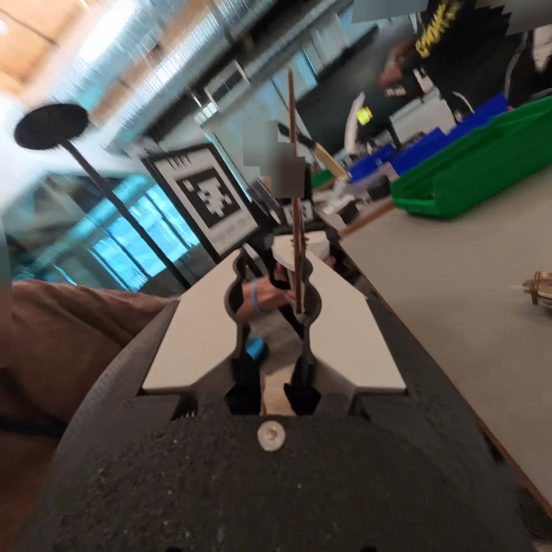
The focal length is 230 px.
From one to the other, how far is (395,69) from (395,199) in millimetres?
1351

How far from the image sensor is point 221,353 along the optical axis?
7.2 cm

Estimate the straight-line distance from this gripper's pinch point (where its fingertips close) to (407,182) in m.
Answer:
0.668

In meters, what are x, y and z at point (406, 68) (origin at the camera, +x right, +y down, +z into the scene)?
(0.711, -1.128, 1.257)

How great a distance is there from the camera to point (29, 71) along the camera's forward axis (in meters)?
2.510

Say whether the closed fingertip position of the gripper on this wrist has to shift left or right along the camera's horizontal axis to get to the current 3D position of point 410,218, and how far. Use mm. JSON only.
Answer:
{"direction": "right", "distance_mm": 370}

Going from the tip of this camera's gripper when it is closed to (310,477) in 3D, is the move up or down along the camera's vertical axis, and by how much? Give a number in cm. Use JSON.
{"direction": "down", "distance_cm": 5.3}

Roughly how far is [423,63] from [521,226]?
1.292 m

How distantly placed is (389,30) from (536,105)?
3872mm

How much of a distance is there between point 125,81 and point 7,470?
4.606 metres

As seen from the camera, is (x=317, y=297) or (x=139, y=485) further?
(x=317, y=297)

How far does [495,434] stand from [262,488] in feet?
0.799

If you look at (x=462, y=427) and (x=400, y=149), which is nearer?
(x=462, y=427)

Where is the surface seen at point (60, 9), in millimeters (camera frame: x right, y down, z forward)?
(-2055, -2547, 2212)

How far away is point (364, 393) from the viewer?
6.2 centimetres

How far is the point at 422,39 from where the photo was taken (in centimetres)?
103.8

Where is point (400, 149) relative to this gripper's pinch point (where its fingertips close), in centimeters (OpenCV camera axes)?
(172.4, -174.0, 306.4)

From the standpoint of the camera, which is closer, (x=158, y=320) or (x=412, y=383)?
(x=412, y=383)

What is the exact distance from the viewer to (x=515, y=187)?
462 mm

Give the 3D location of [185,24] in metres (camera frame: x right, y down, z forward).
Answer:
(-1.157, -3.211, 2.955)

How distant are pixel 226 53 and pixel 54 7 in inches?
95.29

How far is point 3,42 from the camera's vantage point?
217.7 centimetres

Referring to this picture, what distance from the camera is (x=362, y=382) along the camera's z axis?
64 millimetres

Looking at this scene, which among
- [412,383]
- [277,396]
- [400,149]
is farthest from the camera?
[400,149]

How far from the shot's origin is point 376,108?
330.9 centimetres

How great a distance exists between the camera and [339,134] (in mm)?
3502

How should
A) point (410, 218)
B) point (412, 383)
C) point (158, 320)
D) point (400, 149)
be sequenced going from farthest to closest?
1. point (400, 149)
2. point (410, 218)
3. point (158, 320)
4. point (412, 383)
